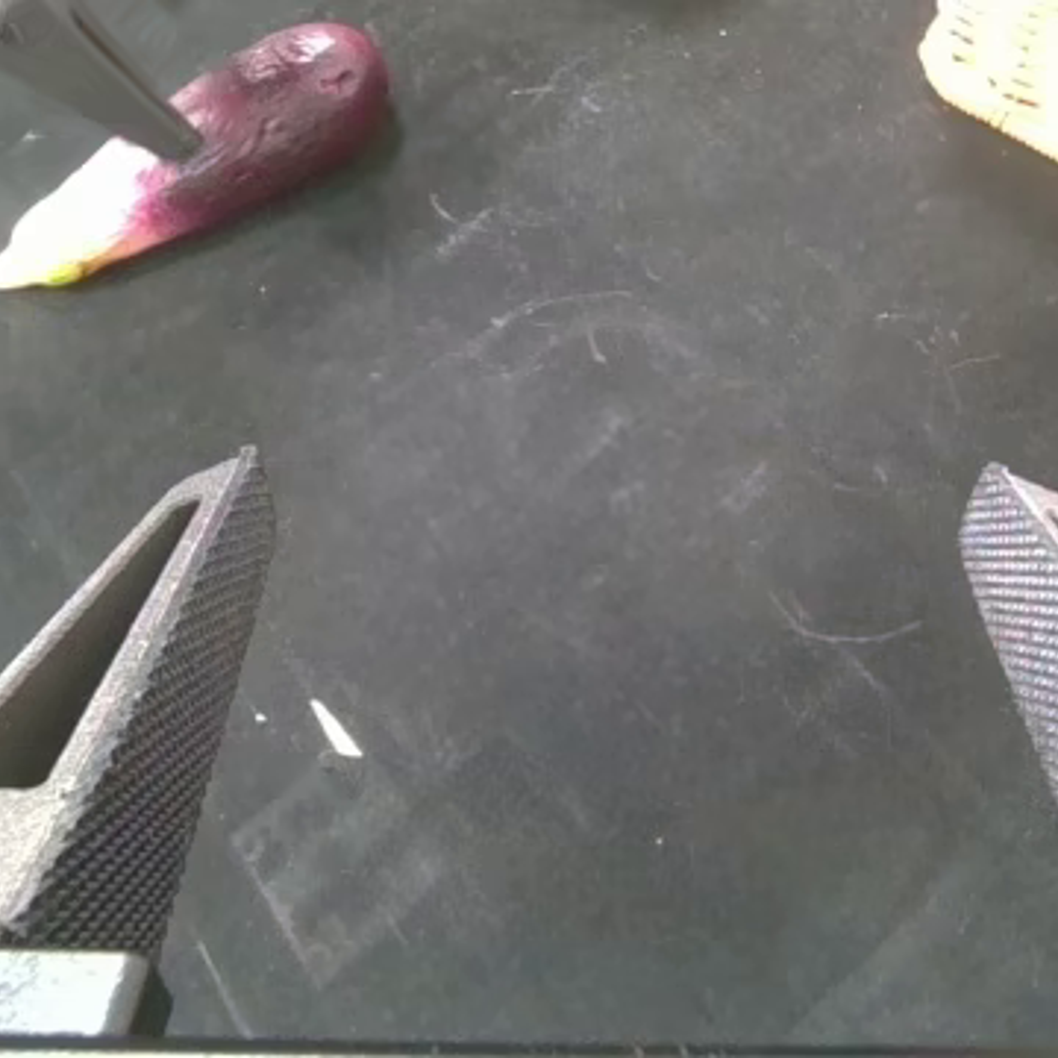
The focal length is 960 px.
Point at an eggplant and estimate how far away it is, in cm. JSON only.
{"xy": [289, 113], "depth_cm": 32.2}
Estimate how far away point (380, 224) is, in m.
0.333
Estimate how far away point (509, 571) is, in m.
0.272
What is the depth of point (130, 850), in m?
0.090
